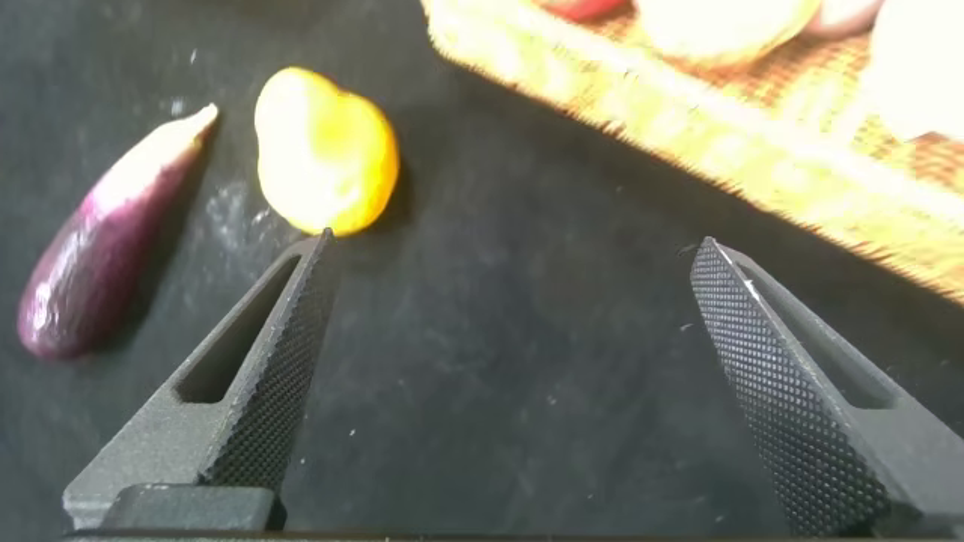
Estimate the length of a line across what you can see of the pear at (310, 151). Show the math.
Real size ≈ 6.9 cm
Endpoints: (258, 151), (398, 151)
Size in the image = 398 - 258 = 140 px
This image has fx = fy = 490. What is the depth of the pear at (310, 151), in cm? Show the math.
Depth = focal length × real size / size in the image = 490 × 6.9 / 140 = 24.1 cm
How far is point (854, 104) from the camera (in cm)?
23.8
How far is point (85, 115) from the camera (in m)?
0.33
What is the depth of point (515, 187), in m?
0.27
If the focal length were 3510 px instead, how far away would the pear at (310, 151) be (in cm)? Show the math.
Depth = focal length × real size / size in the image = 3510 × 6.9 / 140 = 173.0 cm
